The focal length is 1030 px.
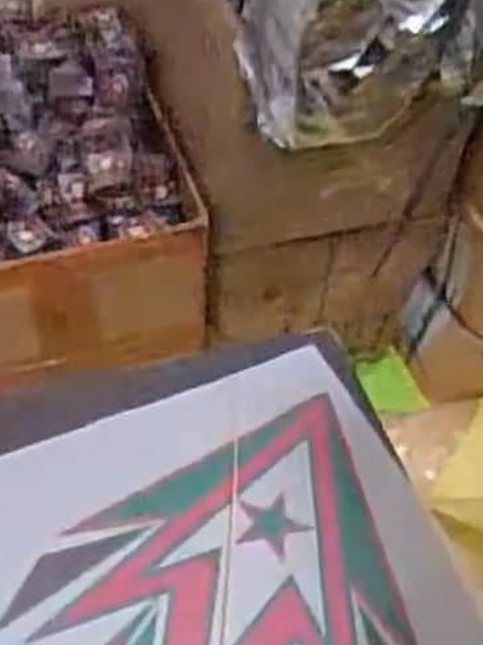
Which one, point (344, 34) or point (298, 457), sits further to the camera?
point (344, 34)

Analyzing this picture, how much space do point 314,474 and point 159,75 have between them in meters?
0.937

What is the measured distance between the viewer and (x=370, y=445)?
32.59 inches

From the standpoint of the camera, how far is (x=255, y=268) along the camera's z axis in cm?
157.4

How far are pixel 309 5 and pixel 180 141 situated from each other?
0.436 m

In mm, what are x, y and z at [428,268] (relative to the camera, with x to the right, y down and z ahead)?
(295, -85, 1647)

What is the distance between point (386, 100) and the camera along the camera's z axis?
120.0cm

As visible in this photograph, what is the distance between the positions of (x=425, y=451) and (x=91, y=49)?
33.10 inches

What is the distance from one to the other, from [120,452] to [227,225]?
0.711 meters

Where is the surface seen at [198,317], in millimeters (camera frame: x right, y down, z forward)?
(-62, -8, 1488)

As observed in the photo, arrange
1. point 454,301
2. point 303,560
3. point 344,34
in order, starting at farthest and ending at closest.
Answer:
point 454,301
point 344,34
point 303,560

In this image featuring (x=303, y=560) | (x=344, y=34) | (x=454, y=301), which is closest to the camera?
(x=303, y=560)

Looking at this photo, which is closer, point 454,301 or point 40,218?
point 40,218

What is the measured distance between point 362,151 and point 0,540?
0.767 m

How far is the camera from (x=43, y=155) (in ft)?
4.858

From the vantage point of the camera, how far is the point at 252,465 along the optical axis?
0.791 metres

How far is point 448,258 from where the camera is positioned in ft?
5.325

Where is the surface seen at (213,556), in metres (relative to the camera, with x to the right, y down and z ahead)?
(-0.020, 0.167, 0.738)

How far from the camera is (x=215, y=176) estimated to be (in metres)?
1.490

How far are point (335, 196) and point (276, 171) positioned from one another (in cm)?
9.0

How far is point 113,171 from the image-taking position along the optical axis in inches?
56.54

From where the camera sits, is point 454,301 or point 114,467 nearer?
point 114,467

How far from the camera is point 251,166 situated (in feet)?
4.800
